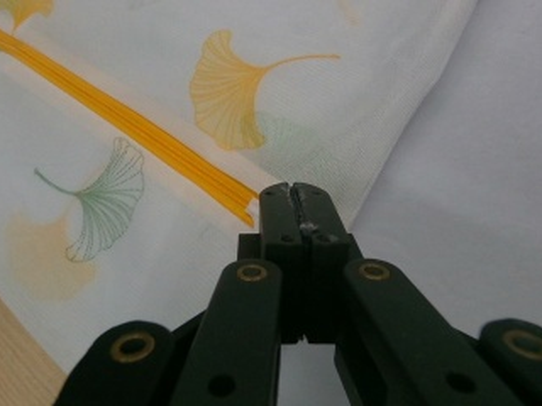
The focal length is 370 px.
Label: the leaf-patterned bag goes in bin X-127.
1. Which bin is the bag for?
The bag goes in bin X-127.
2. Please compute the straight-line distance between the bag at pixel (122,212) and the zipper at pixel (107,110). I need it in cm.
5.3 cm.
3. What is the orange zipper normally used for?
Opening and closing the bag
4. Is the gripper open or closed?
The gripper is closed.
5. Can you tell if pixel (315,242) is closer to the camera than pixel (55,237)?
Yes.
6. Quick one: depth of the bag at pixel (122,212) in cm?
15.4 cm.
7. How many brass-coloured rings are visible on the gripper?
There are four brass-coloured rings.
